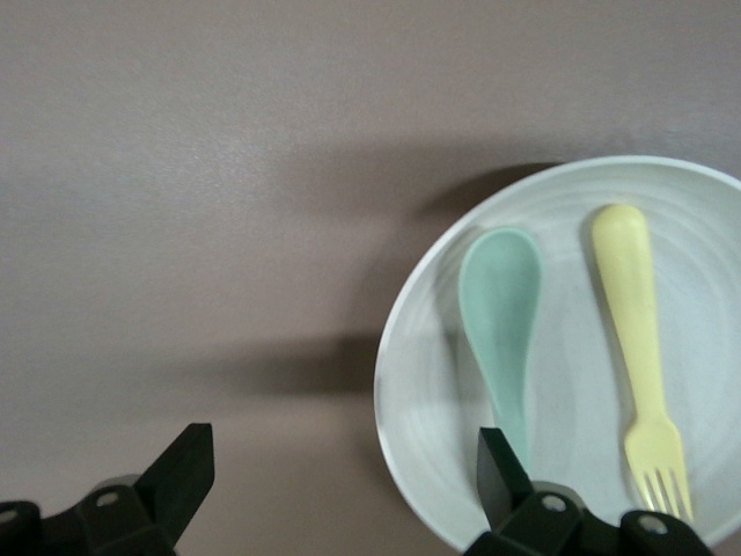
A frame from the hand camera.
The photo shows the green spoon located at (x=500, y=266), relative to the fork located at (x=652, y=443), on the left.
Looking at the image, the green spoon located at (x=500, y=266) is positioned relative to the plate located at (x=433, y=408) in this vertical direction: up.
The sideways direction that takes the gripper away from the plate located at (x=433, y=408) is left.
